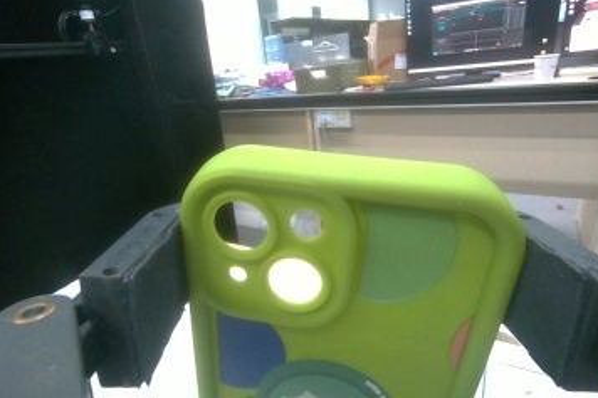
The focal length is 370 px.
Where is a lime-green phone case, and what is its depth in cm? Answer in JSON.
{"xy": [348, 309], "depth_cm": 7.7}
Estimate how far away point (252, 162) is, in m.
0.070
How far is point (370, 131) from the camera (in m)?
1.638
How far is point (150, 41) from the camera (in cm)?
138.3
